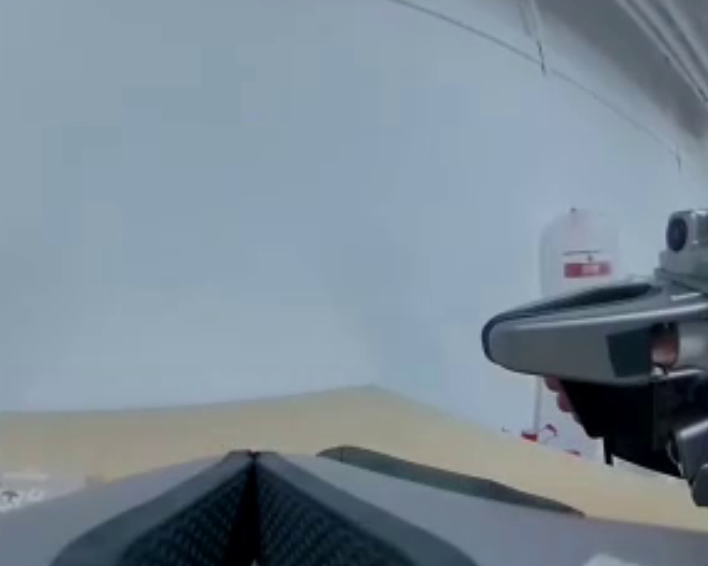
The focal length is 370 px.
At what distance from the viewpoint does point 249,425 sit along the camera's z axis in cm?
70.7

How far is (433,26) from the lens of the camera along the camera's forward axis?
50.19 inches

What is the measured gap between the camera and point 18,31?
563 millimetres

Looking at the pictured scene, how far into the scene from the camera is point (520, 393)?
1.473m

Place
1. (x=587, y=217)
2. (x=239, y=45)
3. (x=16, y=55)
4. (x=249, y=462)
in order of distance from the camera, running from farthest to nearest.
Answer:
(x=587, y=217)
(x=239, y=45)
(x=16, y=55)
(x=249, y=462)

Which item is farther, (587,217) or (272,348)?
(587,217)

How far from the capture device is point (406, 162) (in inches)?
45.62

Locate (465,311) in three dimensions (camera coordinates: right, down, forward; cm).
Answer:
(37.5, 9.4, 129.0)

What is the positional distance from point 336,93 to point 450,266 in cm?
64.3

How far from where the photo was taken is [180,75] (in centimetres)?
79.0

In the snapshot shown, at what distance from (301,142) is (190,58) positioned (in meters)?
0.368

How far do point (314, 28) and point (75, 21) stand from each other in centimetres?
67.0

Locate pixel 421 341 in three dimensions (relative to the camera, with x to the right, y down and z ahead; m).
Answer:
(0.208, 0.178, 1.181)

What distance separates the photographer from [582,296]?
0.217m

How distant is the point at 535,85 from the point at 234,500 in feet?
6.531

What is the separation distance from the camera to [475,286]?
1.317 meters

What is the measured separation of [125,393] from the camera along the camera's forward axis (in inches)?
28.42

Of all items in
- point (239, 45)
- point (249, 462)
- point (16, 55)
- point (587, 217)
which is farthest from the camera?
point (587, 217)

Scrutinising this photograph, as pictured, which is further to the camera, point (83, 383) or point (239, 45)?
point (239, 45)

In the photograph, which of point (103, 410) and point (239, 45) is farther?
point (239, 45)

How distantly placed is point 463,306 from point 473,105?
73.1cm

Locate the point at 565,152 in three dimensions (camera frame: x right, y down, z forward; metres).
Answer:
(1.005, -0.590, 1.699)

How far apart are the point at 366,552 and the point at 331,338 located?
3.118 ft
